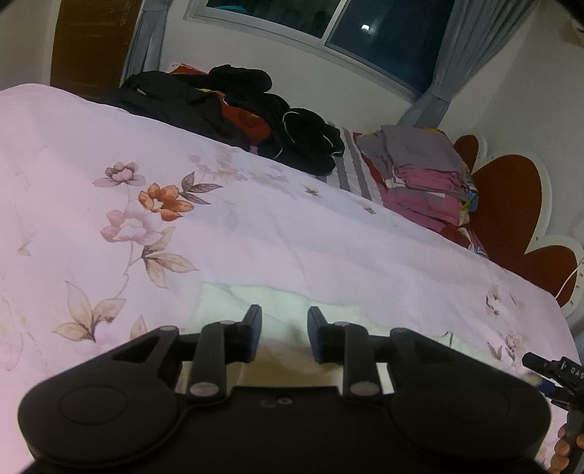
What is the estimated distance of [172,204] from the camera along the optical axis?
249 millimetres

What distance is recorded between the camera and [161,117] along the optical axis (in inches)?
27.82

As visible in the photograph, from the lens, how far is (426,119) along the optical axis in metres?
1.477

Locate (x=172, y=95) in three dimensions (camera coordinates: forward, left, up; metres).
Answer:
(0.766, 0.390, 0.503)

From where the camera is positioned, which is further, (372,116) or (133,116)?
(372,116)

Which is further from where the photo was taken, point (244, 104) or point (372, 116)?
point (372, 116)

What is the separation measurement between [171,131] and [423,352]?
393 millimetres

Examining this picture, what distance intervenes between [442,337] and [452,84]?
1.759m

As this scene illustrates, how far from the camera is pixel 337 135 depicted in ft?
3.833

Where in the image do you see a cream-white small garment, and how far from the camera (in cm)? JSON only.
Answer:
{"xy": [277, 302], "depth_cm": 22.7}

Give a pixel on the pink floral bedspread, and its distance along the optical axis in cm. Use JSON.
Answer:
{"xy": [255, 226], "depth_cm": 27.9}

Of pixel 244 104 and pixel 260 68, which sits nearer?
pixel 244 104

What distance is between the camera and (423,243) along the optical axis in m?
0.405

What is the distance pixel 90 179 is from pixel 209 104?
30.49 inches

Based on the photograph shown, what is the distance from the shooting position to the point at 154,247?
0.213 meters

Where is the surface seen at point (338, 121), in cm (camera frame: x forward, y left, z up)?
(163.2, -35.4, 79.9)

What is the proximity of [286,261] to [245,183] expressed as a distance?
0.384ft

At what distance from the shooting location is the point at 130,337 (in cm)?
15.7

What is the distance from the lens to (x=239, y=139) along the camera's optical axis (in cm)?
86.2

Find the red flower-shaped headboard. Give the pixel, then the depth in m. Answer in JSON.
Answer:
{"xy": [511, 211], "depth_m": 1.005}
